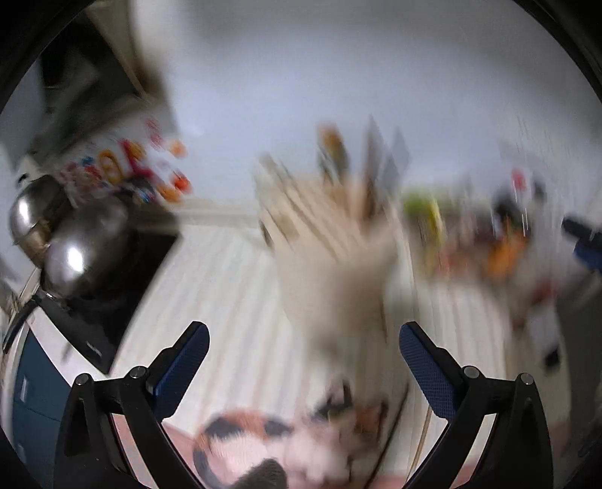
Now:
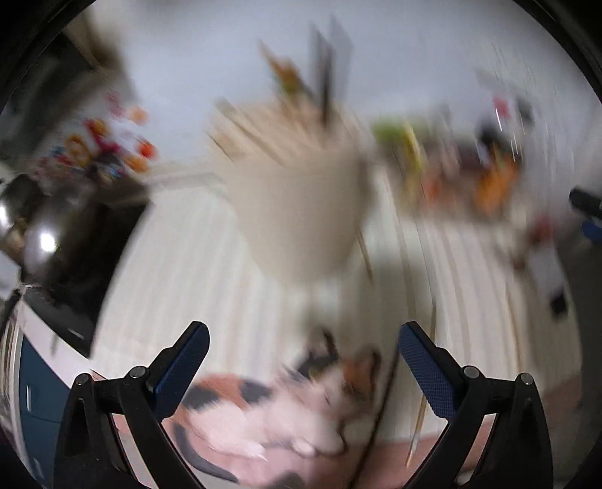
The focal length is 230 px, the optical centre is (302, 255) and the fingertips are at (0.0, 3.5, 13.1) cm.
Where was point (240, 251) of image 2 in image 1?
[273, 298]
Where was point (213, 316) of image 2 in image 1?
[242, 358]
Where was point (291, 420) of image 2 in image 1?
[307, 454]
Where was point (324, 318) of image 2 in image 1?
[344, 369]
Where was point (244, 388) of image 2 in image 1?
[268, 424]
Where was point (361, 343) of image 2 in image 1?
[373, 392]
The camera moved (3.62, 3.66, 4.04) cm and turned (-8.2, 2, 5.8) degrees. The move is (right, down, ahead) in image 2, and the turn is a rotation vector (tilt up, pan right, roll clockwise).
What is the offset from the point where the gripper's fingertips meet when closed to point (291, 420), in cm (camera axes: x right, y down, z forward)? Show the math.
Same point in image 1: (307, 454)
Lens distortion: too large to triangulate
Depth by eye ~ 21.8 cm
Right of the camera ~ -1.2 cm
Down from the camera ~ 19.2 cm
Offset = (right, down, depth) - fingertips = (-1.2, 19.2, 21.8) - (0.0, 3.5, 13.1) = (-1.2, 15.7, 8.7) cm
Between the fingers? no
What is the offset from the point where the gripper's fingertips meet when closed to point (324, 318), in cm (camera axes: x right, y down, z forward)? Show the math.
Same point in image 1: (344, 369)
Lens distortion: too large to triangulate
Depth by eye ~ 28.7 cm
Right of the camera ~ 2.9 cm
Down from the camera ~ 8.0 cm
Offset = (right, down, depth) - fingertips = (2.9, 8.0, 28.7) - (0.0, 3.5, 13.1) = (2.9, 4.5, 15.6) cm
Between the fingers? no
